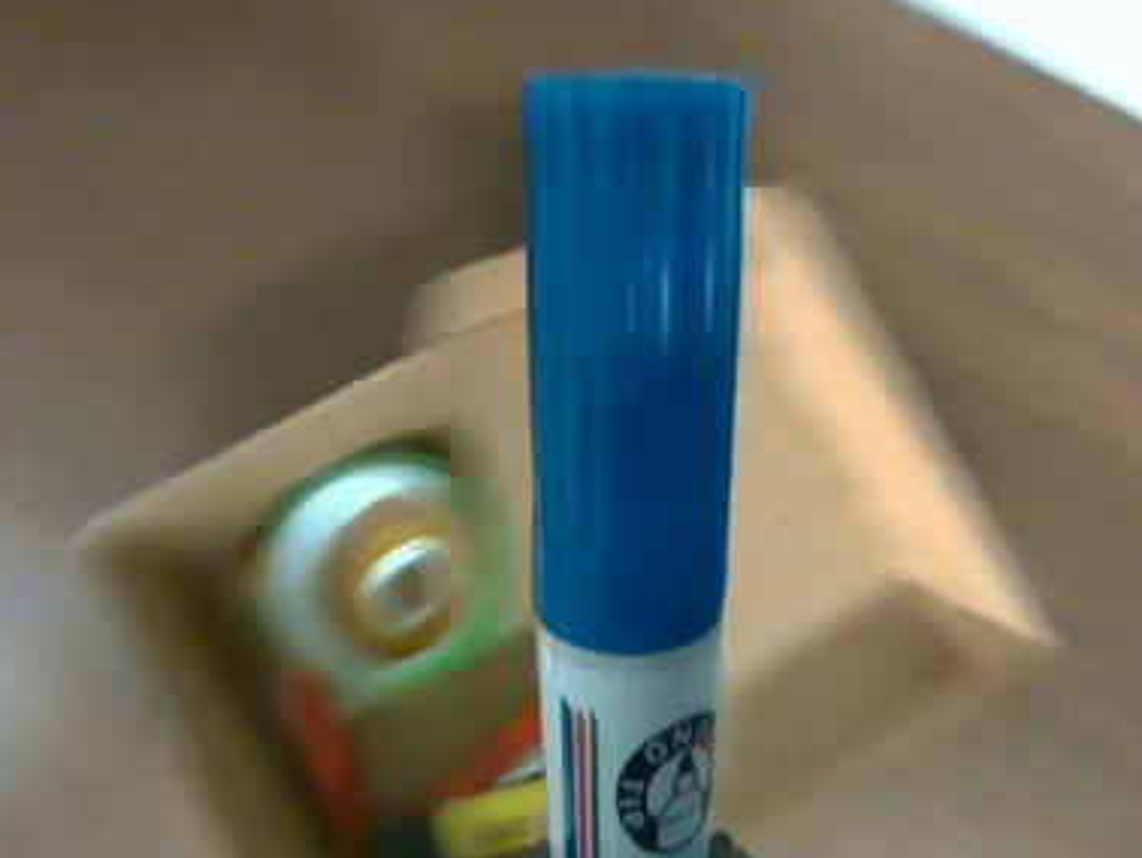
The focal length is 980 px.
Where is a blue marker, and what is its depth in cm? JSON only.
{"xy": [632, 134], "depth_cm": 6.2}
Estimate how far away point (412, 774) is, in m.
0.41
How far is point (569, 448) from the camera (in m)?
0.07
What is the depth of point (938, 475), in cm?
43.2
